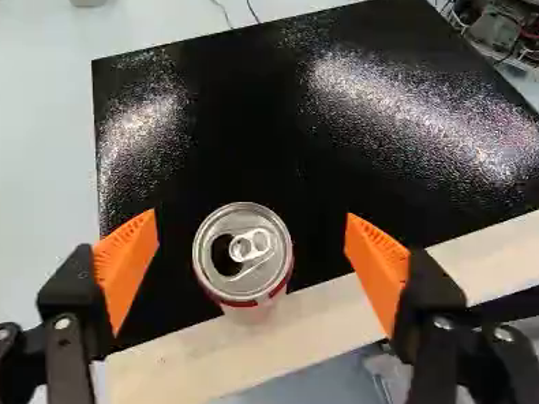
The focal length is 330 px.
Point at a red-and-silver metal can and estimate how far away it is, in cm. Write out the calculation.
Location: (243, 249)
Edge pixels: (206, 219), (280, 293)
Span in the image = sqrt((280 - 206)^2 + (293 - 219)^2) = 105 px
Actual span ≈ 6.1 cm
Distance from the camera = focal length * actual span / span in the image = 330 * 6.1 / 105 = 19.2 cm
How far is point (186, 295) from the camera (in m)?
0.268
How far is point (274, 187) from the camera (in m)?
0.316
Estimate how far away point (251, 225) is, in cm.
19.6
